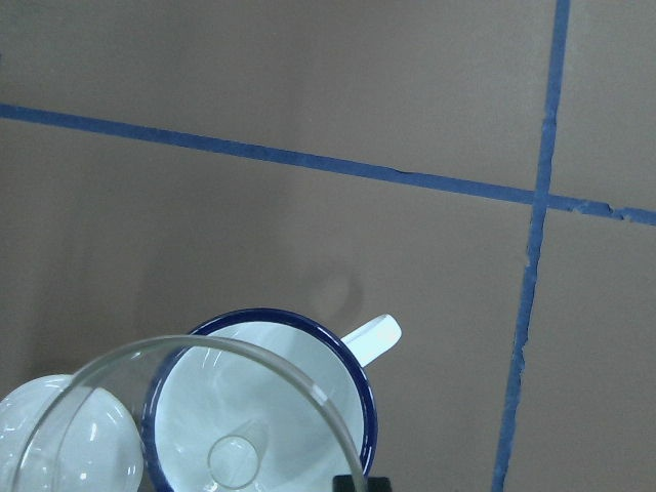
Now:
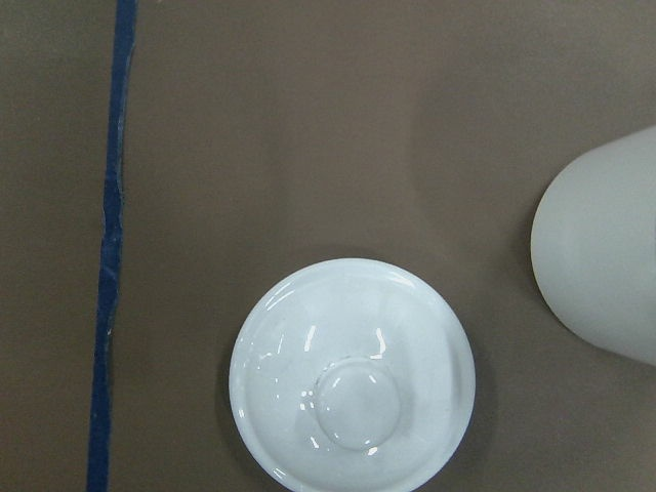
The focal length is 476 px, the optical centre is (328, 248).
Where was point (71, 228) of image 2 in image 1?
out of view
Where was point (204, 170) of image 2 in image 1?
out of view
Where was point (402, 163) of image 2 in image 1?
[127, 310]
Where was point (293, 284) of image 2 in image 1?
[29, 388]
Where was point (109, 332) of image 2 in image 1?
out of view
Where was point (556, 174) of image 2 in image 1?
hidden
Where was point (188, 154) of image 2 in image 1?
out of view
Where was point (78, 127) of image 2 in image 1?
out of view
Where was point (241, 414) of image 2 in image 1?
out of view
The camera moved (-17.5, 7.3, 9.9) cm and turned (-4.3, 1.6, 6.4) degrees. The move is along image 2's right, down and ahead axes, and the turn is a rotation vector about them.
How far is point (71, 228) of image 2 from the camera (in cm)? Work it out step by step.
Match in image 1: out of view, so can't triangulate
Estimated depth ≈ 21.9 cm
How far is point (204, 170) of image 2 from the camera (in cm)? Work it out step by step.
Match in image 1: out of view, so can't triangulate
Estimated depth ≈ 22.0 cm
